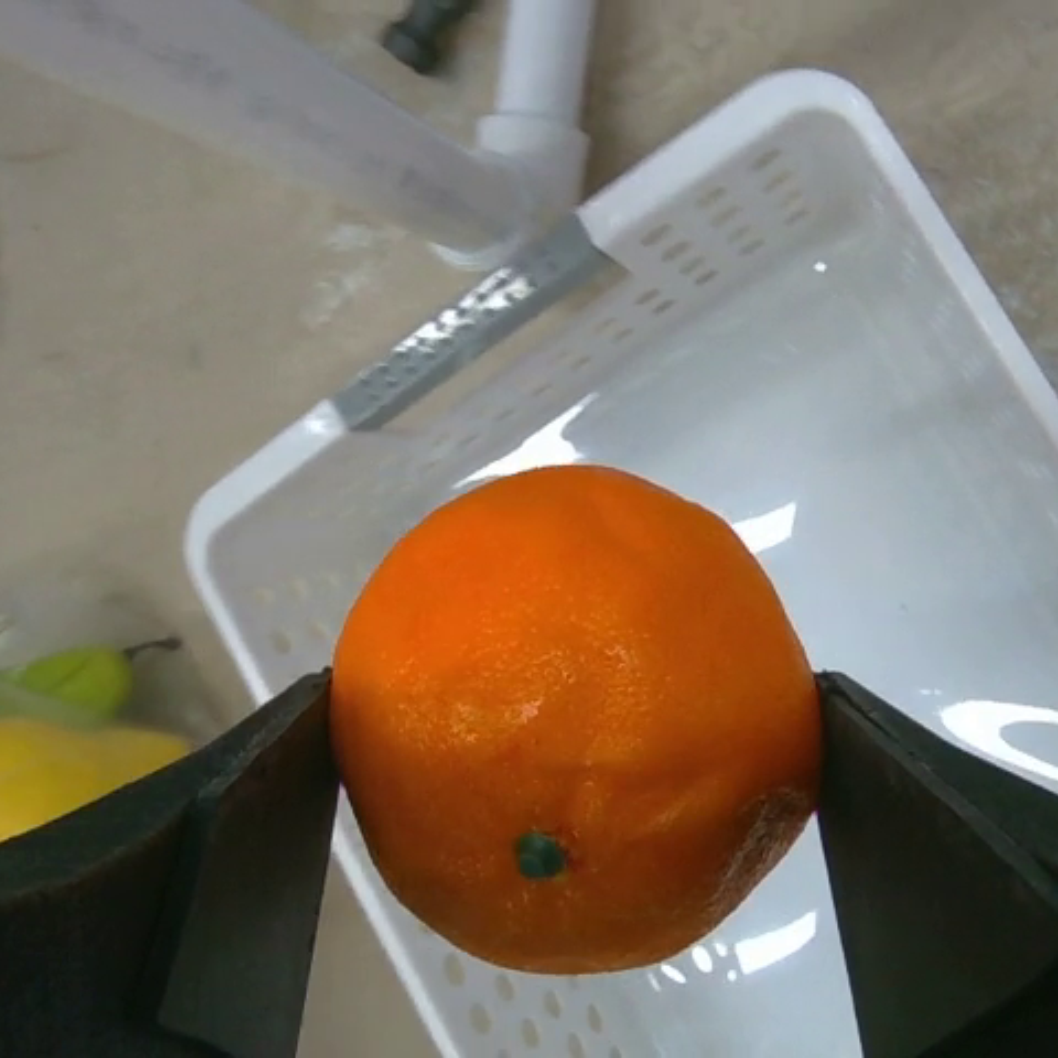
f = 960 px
The real-world width of the food at pixel (576, 699) is close to 0.063 m.
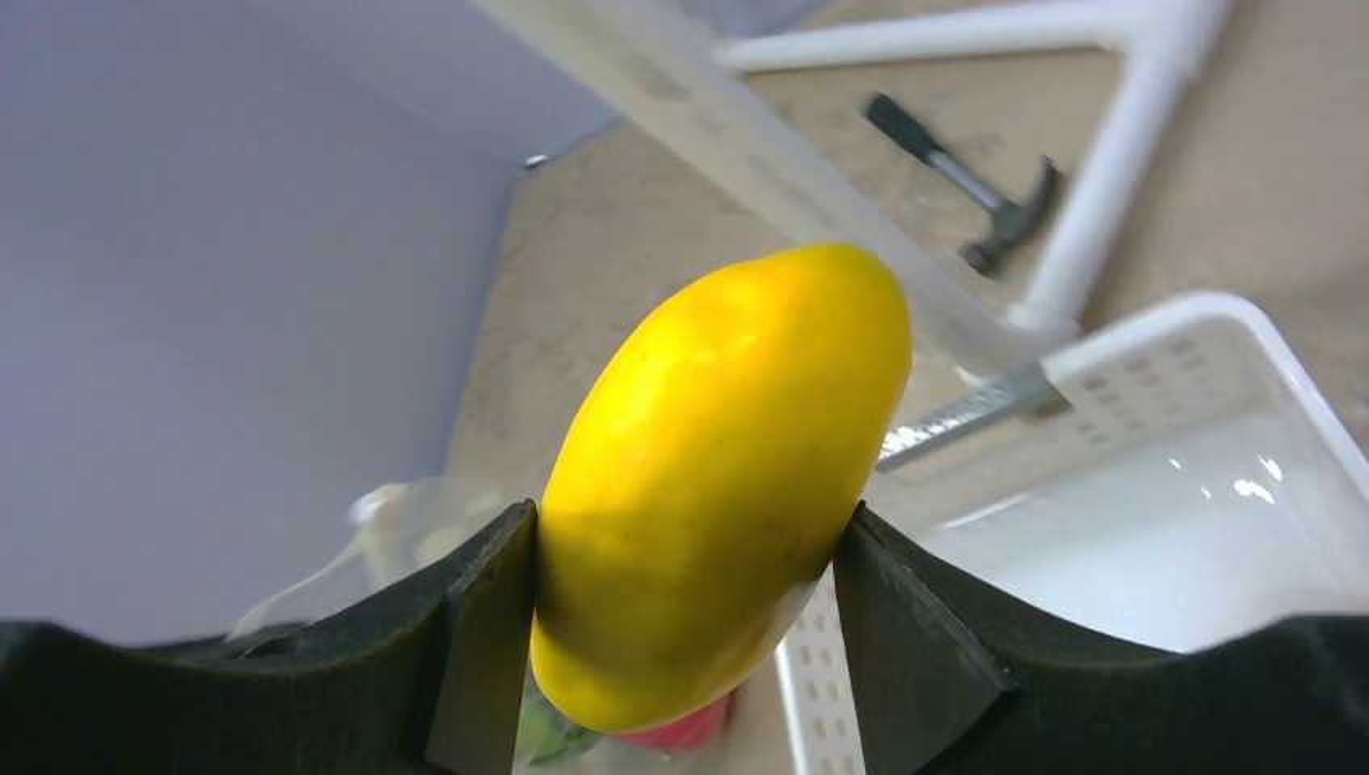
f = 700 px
The real-world width of the yellow fruit at pixel (720, 451) is close to 0.051 m.
